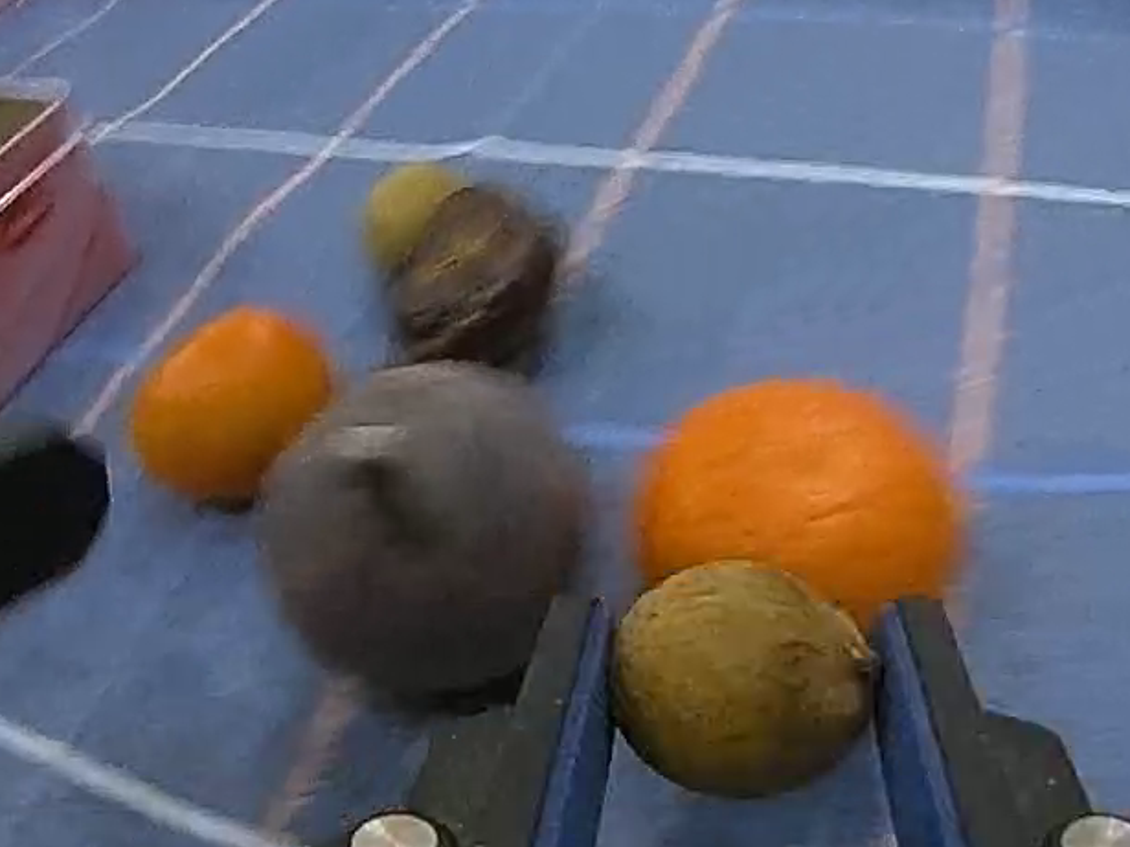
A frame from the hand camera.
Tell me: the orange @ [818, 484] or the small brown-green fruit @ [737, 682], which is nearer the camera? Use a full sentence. From the camera's viewpoint, the closer of the orange @ [818, 484] and the small brown-green fruit @ [737, 682] is the small brown-green fruit.
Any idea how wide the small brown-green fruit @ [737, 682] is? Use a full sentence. The physical width of the small brown-green fruit @ [737, 682] comes out to 26 millimetres.
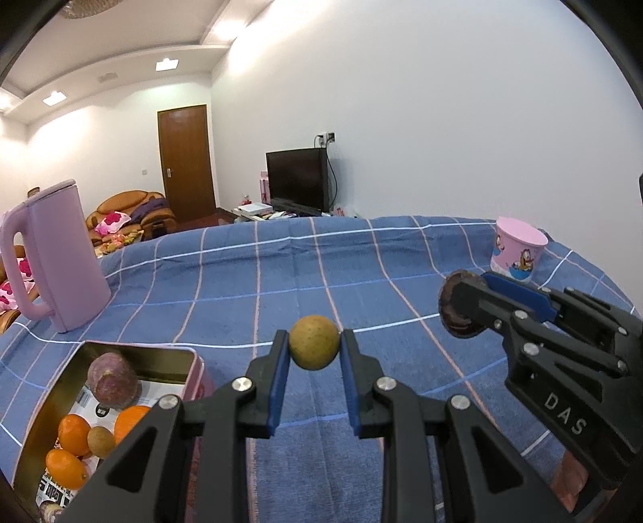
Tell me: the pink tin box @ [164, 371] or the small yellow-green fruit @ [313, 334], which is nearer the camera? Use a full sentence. From the camera's viewpoint, the closer of the pink tin box @ [164, 371] and the small yellow-green fruit @ [313, 334] is the small yellow-green fruit.
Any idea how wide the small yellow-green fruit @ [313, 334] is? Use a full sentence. The physical width of the small yellow-green fruit @ [313, 334] comes out to 23 millimetres.
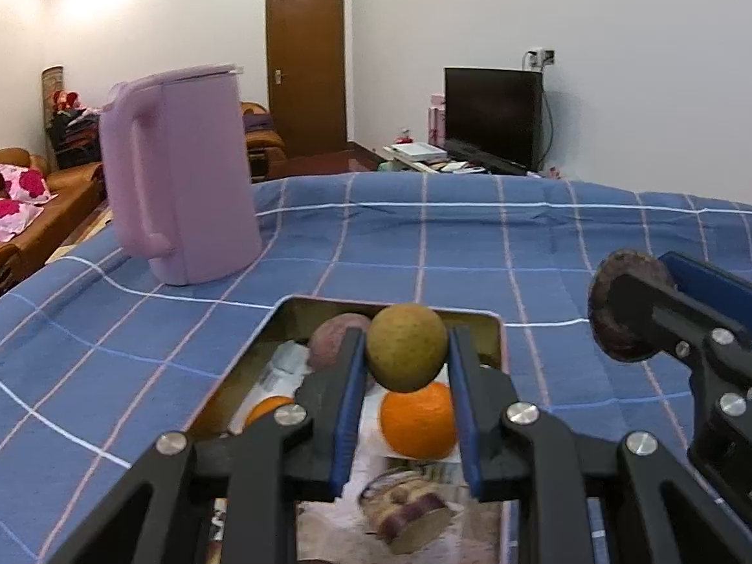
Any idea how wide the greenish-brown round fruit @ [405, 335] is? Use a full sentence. The physical width of the greenish-brown round fruit @ [405, 335] comes out to 23 millimetres.
